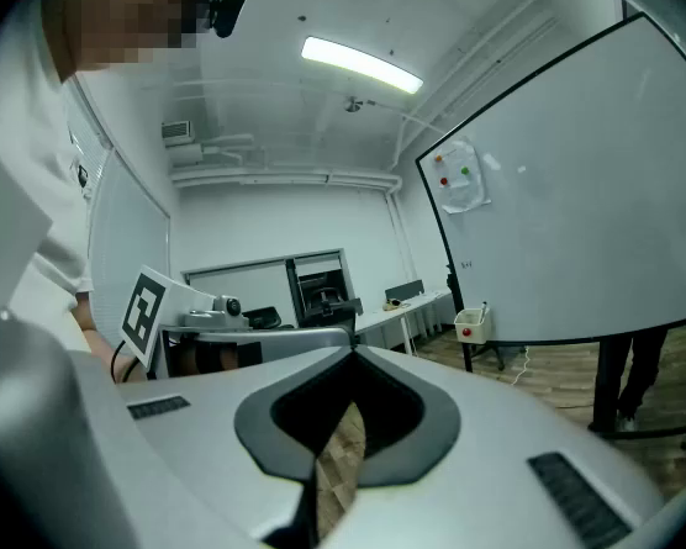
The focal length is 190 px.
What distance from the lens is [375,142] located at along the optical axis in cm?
277.4

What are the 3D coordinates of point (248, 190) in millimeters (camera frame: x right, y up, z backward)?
(-1362, 1162, -2350)

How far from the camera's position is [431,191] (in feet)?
2.419

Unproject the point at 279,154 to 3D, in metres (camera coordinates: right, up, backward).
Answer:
(-1.001, 1.797, -2.439)

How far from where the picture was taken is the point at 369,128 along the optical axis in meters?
2.455

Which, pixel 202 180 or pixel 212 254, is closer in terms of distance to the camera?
pixel 202 180

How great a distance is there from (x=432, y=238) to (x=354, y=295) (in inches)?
61.45

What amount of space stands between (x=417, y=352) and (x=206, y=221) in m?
3.462

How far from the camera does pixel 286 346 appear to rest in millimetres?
117

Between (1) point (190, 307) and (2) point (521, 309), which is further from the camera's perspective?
(2) point (521, 309)

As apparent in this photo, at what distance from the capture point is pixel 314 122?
7.091ft

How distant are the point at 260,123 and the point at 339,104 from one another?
3.664 feet

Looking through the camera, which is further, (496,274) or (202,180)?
(202,180)

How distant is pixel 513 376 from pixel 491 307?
1417mm

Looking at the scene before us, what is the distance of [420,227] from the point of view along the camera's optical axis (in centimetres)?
295.6

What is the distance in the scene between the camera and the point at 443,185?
26.60 inches

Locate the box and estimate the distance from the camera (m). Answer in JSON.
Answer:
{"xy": [471, 323], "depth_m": 0.640}

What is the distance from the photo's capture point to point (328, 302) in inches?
64.72
